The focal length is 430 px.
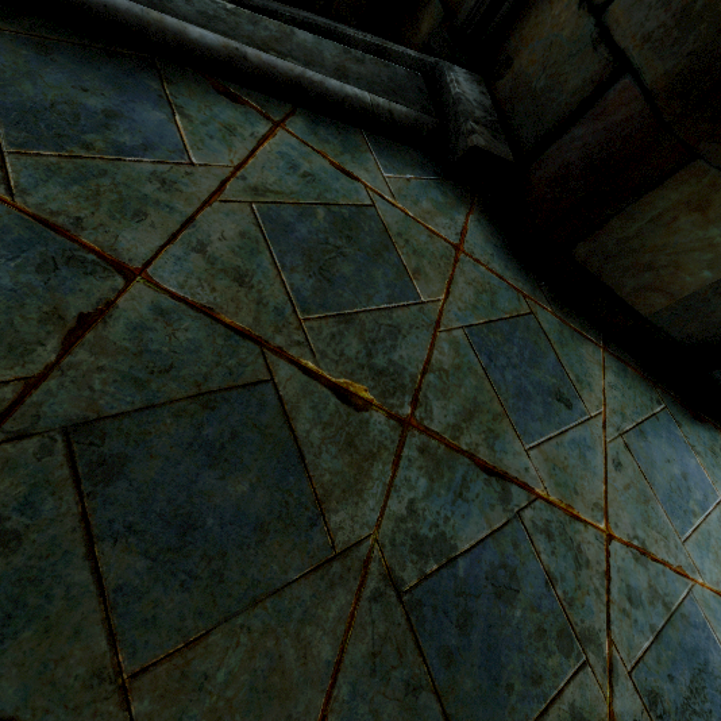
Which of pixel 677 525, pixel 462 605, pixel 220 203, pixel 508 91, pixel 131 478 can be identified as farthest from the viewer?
pixel 508 91

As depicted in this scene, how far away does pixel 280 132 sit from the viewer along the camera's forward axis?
1.76 metres

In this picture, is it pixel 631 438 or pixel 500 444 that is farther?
pixel 631 438

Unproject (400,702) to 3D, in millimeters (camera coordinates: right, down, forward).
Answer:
(104, 860, 1124)

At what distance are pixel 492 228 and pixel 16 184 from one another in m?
1.88

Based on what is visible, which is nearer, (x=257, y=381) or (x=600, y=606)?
(x=257, y=381)

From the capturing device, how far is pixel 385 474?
4.44ft

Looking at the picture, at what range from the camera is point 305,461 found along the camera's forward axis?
1265 mm

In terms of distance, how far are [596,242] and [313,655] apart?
6.27ft

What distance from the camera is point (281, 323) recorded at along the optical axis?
141 cm

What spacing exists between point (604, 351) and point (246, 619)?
6.52 ft

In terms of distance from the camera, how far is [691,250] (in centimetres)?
173

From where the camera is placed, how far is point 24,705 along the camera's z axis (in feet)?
2.83

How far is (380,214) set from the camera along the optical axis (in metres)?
1.83

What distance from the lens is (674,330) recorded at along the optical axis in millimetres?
2049

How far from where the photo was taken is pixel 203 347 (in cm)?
127

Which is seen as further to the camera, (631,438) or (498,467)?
(631,438)

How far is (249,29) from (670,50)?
1.69 meters

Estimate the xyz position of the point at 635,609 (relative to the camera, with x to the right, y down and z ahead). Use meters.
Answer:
(1.01, 0.91, 1.57)

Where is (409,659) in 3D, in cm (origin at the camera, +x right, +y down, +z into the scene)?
(13, 79, 117)

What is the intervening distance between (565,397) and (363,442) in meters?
1.04

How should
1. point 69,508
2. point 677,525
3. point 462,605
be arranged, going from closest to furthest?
point 69,508 < point 462,605 < point 677,525

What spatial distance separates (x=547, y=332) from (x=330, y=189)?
1.19 metres
